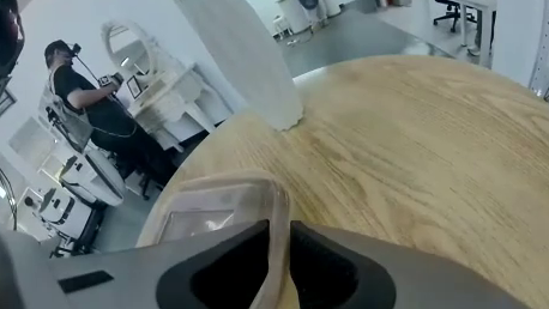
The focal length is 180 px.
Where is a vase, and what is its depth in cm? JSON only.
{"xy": [239, 48], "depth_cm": 17.6}
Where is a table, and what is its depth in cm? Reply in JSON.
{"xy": [439, 155], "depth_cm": 12.9}
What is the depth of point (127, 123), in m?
1.031
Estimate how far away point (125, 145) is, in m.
1.031
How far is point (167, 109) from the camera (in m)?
1.254
